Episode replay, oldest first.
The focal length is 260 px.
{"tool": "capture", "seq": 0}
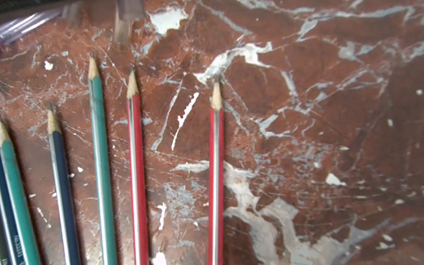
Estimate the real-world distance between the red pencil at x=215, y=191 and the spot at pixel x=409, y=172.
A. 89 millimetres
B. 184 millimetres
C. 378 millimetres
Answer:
A
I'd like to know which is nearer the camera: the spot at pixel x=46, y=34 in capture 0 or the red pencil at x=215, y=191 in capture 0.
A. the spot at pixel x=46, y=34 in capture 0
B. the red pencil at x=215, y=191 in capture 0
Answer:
B
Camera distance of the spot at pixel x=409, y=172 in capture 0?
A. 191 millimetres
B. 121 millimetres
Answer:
B
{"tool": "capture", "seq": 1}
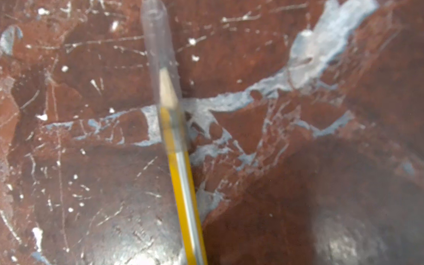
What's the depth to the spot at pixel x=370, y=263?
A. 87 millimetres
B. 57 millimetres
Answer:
A
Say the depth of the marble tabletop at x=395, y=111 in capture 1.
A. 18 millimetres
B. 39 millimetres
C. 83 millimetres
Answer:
C
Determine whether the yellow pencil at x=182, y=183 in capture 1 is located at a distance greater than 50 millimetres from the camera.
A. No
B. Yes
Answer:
B
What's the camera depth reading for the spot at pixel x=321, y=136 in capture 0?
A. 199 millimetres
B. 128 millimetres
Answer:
B
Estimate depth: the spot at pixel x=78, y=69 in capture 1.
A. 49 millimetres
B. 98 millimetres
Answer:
B
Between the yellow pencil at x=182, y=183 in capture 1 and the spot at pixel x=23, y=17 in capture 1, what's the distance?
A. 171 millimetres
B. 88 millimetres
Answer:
B
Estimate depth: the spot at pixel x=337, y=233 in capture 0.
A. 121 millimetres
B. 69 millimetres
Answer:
A
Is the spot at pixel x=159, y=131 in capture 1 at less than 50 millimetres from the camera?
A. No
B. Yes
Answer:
A
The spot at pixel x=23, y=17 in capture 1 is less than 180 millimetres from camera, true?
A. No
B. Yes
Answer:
B
